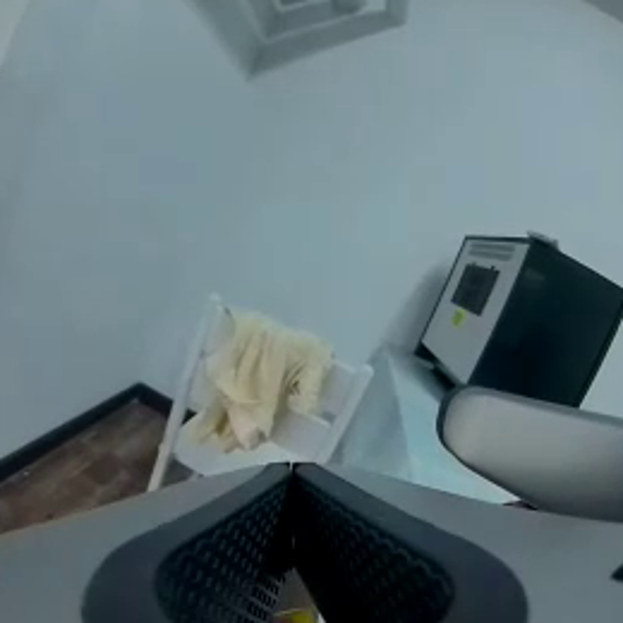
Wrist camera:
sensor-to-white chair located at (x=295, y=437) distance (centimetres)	69.4
